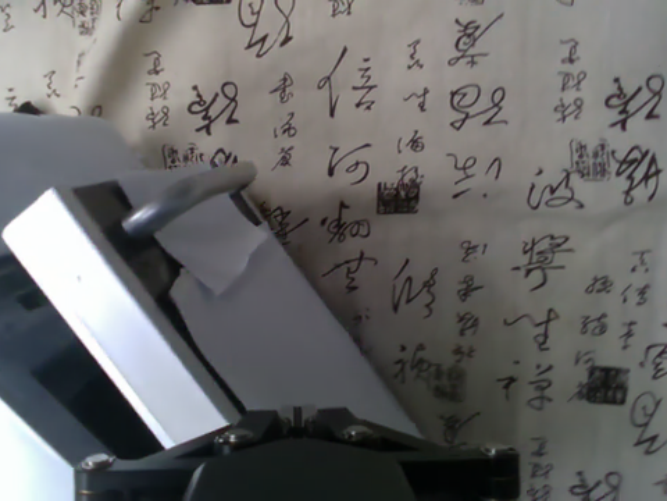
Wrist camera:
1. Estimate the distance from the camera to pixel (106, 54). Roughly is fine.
About 462 mm.
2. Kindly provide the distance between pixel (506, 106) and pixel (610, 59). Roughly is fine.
About 74 mm apart.
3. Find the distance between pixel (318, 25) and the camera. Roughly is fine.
Approximately 450 mm.
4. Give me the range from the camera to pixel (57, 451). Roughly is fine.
Its depth is about 243 mm.
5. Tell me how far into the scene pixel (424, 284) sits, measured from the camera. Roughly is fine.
Its depth is about 482 mm.
